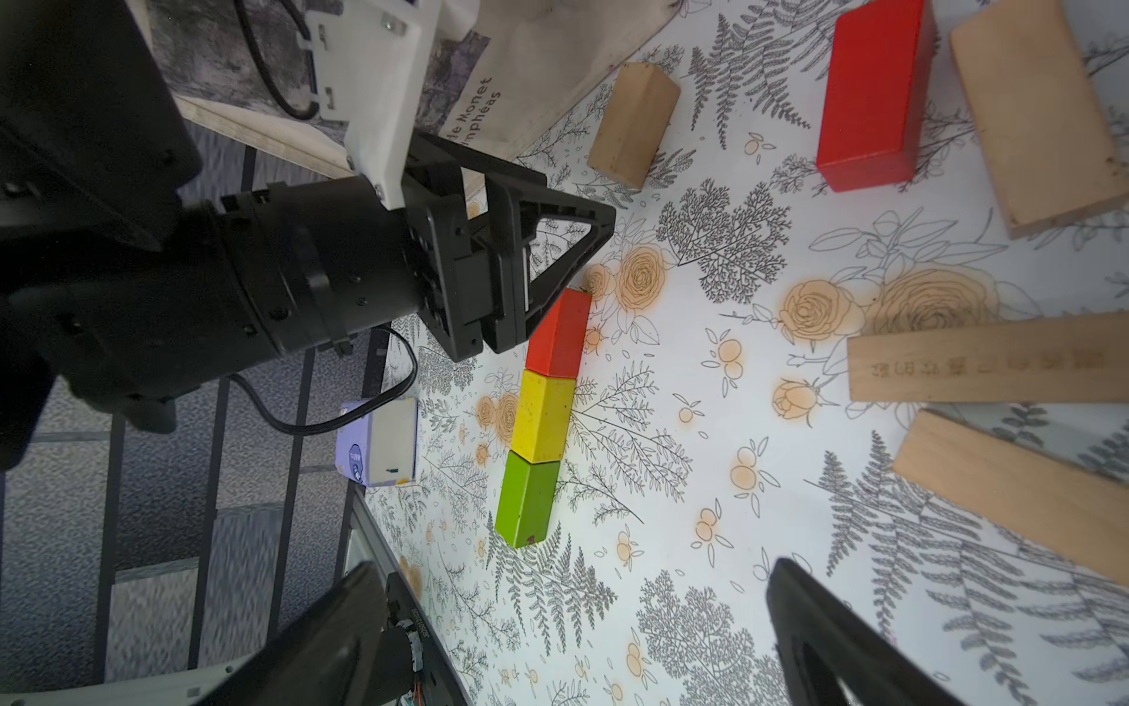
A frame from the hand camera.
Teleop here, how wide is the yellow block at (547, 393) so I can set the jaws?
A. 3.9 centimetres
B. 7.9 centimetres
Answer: A. 3.9 centimetres
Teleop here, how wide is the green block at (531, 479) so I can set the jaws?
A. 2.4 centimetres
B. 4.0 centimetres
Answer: B. 4.0 centimetres
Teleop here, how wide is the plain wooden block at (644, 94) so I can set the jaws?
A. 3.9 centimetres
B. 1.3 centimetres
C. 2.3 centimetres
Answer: A. 3.9 centimetres
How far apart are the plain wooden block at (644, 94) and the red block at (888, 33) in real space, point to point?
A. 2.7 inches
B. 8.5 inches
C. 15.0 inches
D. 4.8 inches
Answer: D. 4.8 inches
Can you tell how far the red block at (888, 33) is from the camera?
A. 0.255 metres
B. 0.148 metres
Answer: B. 0.148 metres
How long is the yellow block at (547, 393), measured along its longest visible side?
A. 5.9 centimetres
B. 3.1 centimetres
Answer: A. 5.9 centimetres
